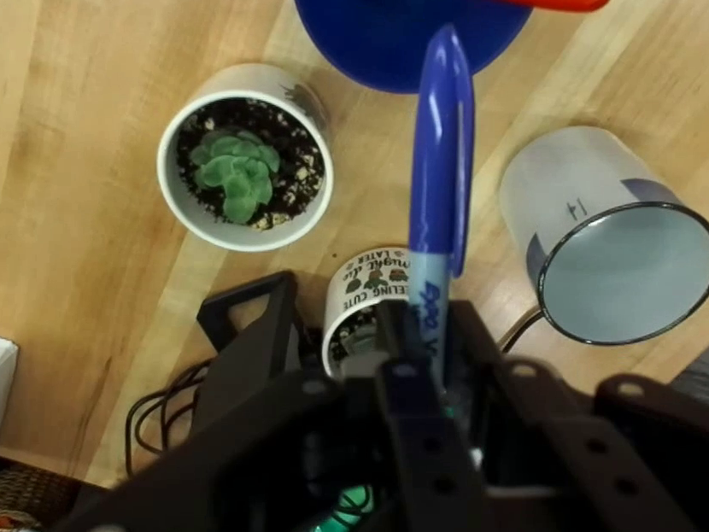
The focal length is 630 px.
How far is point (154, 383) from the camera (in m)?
0.431
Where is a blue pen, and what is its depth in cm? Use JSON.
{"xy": [440, 160], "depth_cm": 14.4}
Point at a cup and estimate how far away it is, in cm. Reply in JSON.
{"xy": [369, 43], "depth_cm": 22.9}
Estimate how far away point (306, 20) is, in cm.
20.6
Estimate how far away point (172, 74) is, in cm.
31.2
